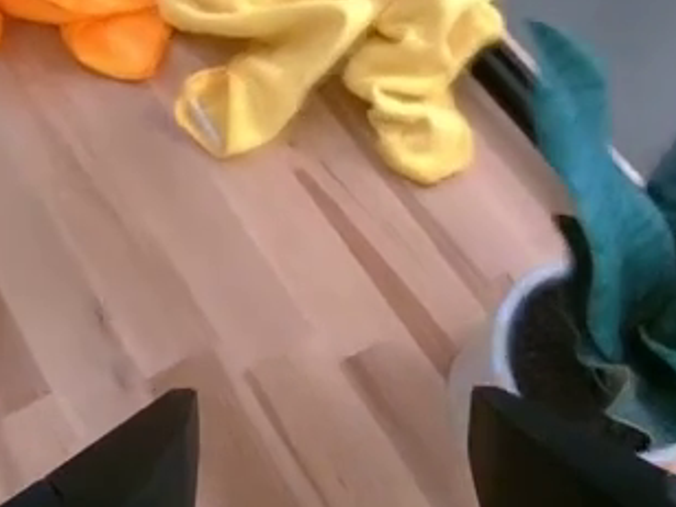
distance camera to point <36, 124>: 42.5 cm.
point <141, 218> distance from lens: 40.5 cm.
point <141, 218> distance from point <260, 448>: 15.0 cm.
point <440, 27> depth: 42.3 cm.
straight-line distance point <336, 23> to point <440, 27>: 5.9 cm.
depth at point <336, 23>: 42.0 cm.
